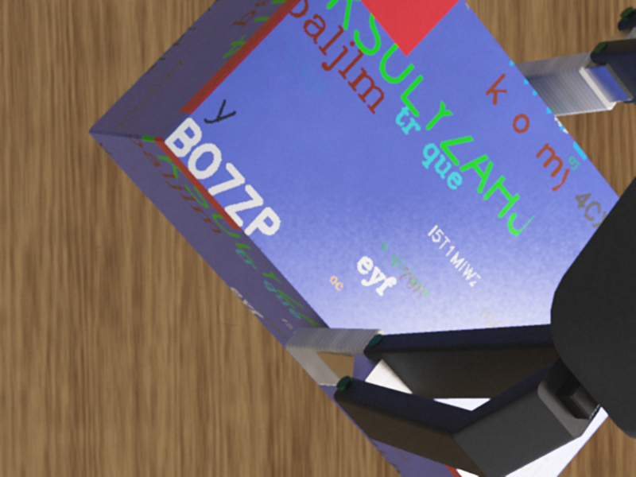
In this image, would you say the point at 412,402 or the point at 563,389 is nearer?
the point at 563,389

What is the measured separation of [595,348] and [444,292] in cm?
13.3

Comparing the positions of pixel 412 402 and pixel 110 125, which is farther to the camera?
pixel 110 125

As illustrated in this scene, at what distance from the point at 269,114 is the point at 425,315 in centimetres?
7.6

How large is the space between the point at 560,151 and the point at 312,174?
0.082m

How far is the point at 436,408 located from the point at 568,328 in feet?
0.161

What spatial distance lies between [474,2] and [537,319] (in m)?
1.280

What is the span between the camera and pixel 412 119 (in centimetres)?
55.8

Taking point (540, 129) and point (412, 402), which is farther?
point (540, 129)

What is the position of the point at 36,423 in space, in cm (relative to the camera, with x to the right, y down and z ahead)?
(-26.5, 17.4, 185.8)

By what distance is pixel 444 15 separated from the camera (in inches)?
22.02

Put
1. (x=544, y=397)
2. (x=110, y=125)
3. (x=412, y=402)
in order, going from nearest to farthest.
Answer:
(x=544, y=397), (x=412, y=402), (x=110, y=125)

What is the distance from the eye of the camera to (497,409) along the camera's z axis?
1.506 feet

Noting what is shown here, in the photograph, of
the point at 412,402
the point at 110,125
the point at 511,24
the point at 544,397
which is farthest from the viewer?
the point at 511,24

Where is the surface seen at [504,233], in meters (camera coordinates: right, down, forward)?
(0.054, -0.002, 0.575)

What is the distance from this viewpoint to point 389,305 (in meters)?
0.560

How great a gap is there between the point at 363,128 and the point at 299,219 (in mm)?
32

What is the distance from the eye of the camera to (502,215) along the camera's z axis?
0.574 metres

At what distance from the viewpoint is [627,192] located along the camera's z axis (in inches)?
18.11

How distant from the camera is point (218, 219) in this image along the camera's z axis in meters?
0.548

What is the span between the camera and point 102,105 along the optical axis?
6.042ft

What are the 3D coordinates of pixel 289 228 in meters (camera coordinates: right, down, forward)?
(-0.008, -0.003, 0.544)

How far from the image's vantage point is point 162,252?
1.849 meters
